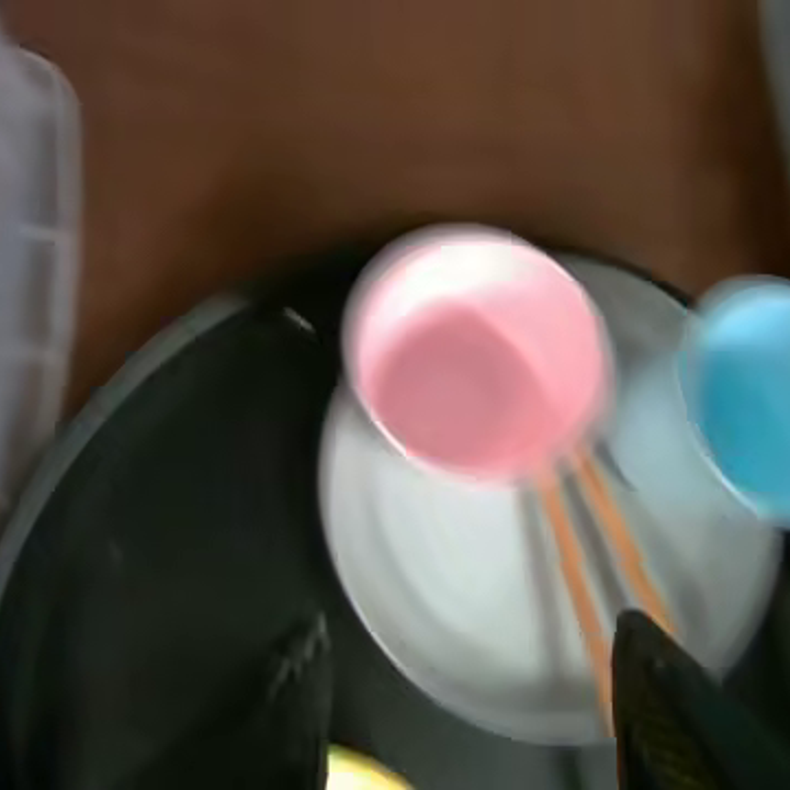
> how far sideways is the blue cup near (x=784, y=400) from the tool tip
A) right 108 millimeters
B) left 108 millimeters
A
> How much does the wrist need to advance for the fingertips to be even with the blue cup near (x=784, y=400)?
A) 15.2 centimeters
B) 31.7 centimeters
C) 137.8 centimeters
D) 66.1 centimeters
A
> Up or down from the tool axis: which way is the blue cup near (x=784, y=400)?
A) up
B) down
B
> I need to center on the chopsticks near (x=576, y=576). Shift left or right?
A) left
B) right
B
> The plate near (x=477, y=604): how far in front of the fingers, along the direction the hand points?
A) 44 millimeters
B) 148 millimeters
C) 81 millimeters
B
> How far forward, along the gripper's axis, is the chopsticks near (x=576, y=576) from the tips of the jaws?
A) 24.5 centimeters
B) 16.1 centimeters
B
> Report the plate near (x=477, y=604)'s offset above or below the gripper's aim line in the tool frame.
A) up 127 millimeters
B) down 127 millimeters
B
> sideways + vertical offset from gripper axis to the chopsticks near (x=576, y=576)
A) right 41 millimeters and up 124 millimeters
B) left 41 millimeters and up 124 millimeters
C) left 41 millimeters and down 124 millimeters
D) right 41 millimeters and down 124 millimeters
D
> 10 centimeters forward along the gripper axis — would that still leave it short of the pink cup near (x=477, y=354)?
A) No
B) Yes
B
